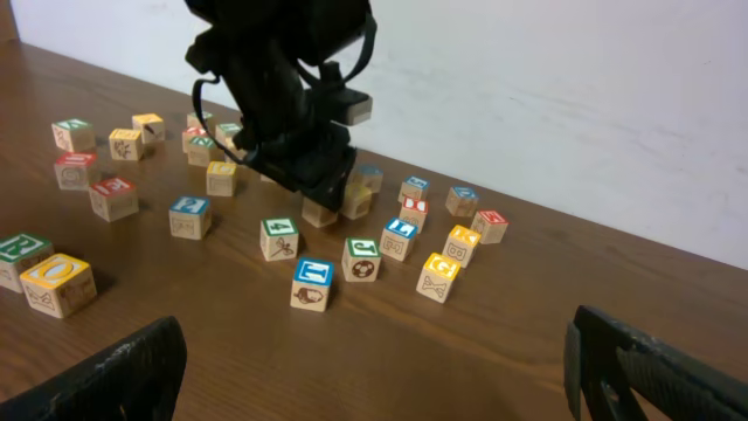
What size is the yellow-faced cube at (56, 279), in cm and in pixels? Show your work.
Actual size: about 4.3 cm
Endpoints: (45, 259), (74, 311)
Size in the image = sqrt((74 - 45)^2 + (311 - 259)^2) = 60 px
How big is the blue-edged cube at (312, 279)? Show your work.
Actual size: about 4.1 cm
Endpoints: (307, 308), (316, 260)
Size in the image = sqrt((316 - 307)^2 + (308 - 260)^2) = 49 px
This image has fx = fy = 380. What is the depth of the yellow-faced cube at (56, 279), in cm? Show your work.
Depth = focal length * actual size / size in the image = 380 * 4.3 / 60 = 27.2 cm
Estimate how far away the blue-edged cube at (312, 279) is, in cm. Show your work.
Depth = focal length * actual size / size in the image = 380 * 4.1 / 49 = 31.8 cm
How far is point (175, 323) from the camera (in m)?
0.09
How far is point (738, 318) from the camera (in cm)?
44.1
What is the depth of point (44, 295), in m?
0.26
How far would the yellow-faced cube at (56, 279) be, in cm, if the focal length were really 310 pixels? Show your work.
Depth = focal length * actual size / size in the image = 310 * 4.3 / 60 = 22.2 cm
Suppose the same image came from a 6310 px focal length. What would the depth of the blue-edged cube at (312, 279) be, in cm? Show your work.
Depth = focal length * actual size / size in the image = 6310 * 4.1 / 49 = 528.0 cm
